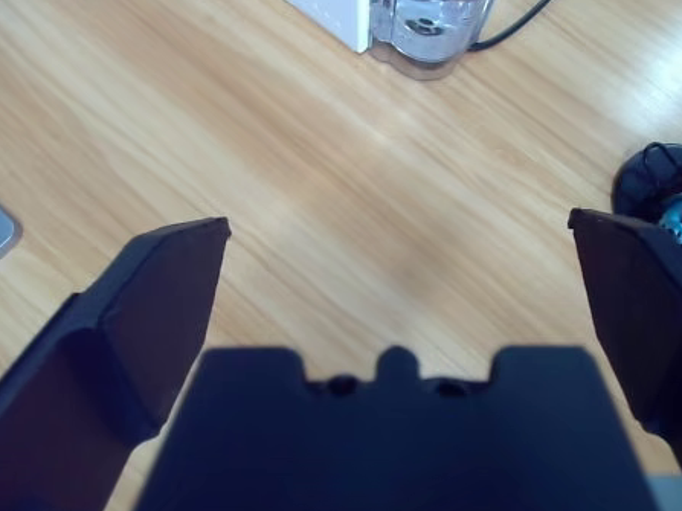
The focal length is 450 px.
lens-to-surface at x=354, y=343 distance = 325 mm
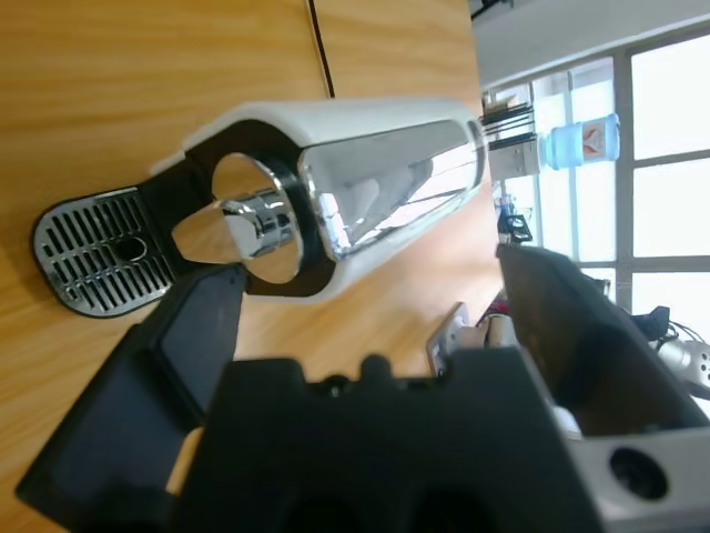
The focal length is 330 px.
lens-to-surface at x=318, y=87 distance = 415 mm
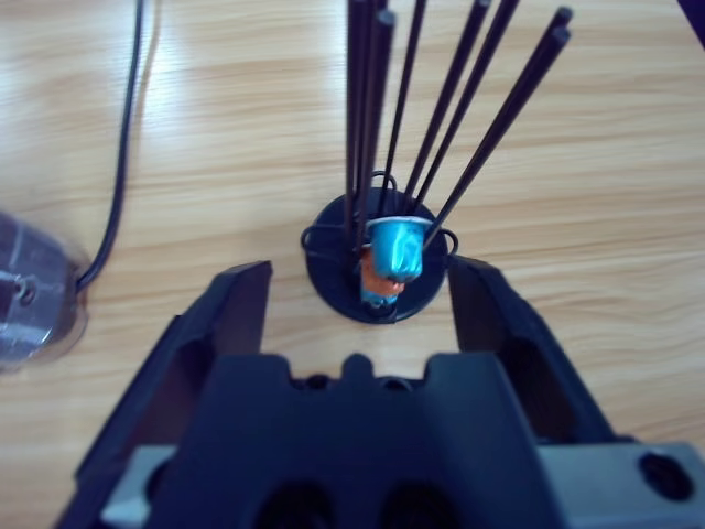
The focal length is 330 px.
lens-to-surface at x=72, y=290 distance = 225 mm
